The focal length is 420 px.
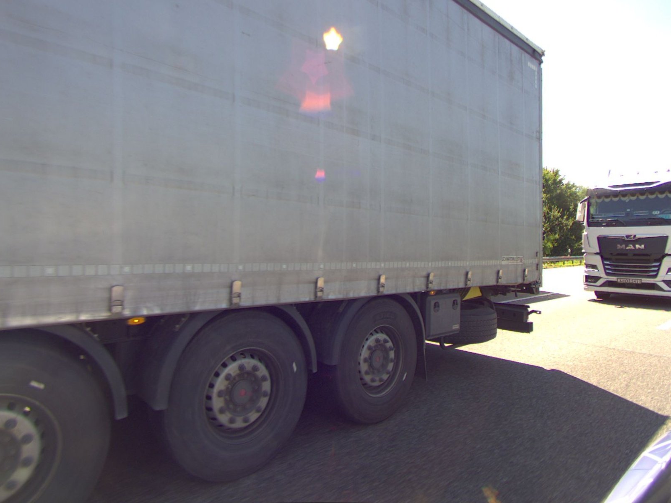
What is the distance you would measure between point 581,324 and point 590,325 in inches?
6.5

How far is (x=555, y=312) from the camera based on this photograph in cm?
963

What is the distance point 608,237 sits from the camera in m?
11.9

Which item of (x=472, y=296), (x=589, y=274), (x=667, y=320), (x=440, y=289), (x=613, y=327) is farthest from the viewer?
(x=589, y=274)

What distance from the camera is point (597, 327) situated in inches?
309

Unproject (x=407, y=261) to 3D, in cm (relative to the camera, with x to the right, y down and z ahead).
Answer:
(59, 8, 346)

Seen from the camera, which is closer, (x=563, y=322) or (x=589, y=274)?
(x=563, y=322)

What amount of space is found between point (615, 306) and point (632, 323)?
275 centimetres

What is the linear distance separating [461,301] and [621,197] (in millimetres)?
9089

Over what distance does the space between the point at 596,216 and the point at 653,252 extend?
168 centimetres

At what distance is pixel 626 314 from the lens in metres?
9.40

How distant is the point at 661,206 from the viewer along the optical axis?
12812 mm

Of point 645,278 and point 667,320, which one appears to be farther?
point 645,278

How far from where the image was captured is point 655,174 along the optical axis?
452 inches

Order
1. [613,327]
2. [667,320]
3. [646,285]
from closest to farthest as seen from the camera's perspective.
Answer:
[613,327]
[667,320]
[646,285]

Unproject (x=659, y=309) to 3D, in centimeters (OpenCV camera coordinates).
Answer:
(766, 131, 1012)

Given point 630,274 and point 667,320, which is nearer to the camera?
point 667,320

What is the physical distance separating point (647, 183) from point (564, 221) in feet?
137

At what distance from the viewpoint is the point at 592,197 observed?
12371 mm

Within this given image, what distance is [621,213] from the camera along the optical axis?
469 inches

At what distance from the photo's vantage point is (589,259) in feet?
40.8

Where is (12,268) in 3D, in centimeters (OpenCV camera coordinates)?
(-135, 7, 170)

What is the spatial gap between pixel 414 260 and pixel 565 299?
32.8ft
